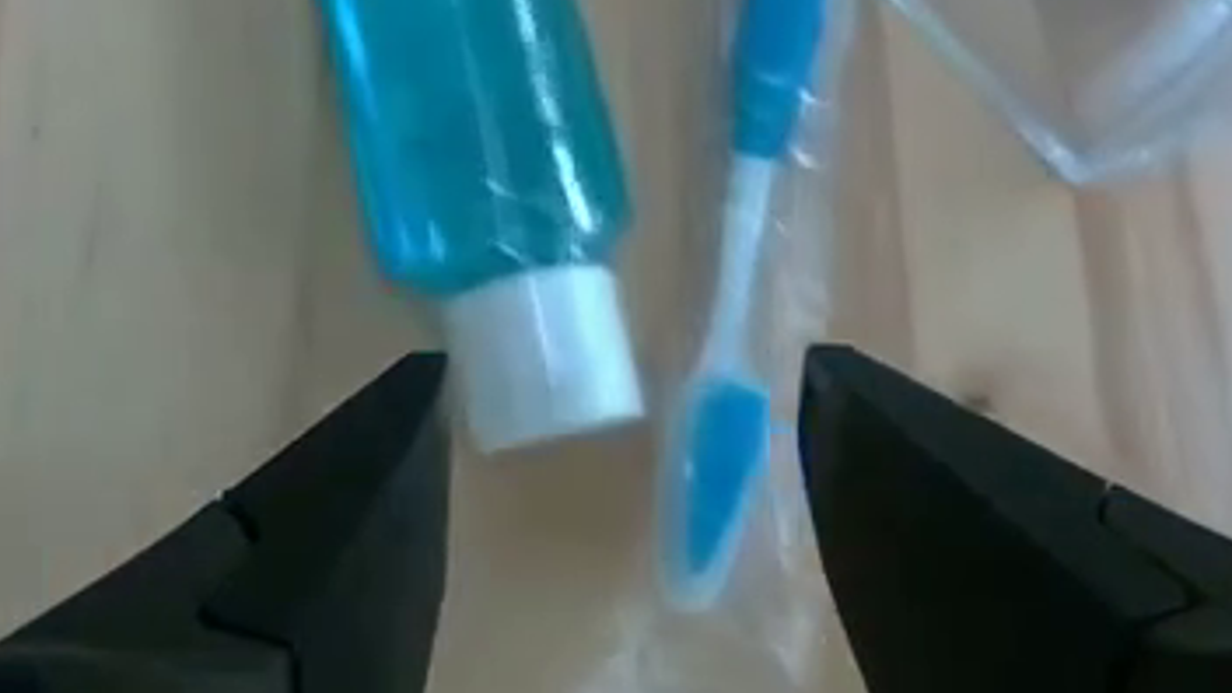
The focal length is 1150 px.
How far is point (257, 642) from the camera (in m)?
0.057
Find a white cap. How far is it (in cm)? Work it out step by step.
Position in the image: (547, 355)
Edge pixels: (524, 276), (559, 436)
Size in the image = sqrt((559 - 524)^2 + (436 - 276)^2) = 164 px
True size ≈ 2.1 cm
Depth = focal length * true size / size in the image = 1150 * 2.1 / 164 = 14.7 cm
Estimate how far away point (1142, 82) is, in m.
0.197
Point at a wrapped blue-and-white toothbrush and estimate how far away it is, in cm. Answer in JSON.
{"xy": [775, 120], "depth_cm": 17.5}
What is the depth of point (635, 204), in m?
0.170
